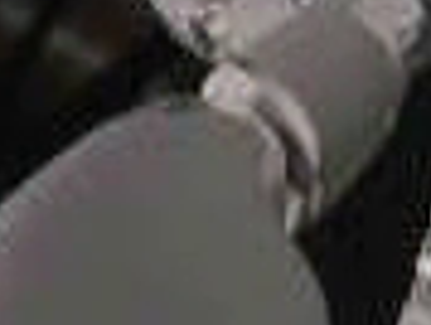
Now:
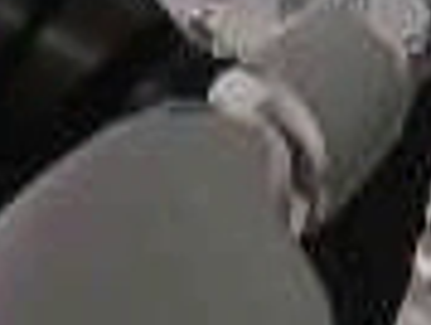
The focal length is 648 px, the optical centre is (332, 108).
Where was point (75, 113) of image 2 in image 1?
[68, 114]
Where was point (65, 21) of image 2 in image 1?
[71, 24]
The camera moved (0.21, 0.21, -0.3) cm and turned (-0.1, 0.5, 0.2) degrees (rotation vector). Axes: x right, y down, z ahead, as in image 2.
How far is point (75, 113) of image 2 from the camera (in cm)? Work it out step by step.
Same point in image 1: (68, 114)
Lens distortion: too large to triangulate
Estimated depth ~ 153.9 cm
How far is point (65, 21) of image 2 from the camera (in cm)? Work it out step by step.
Same point in image 1: (71, 24)
Lens distortion: too large to triangulate
Estimated depth ~ 138.8 cm
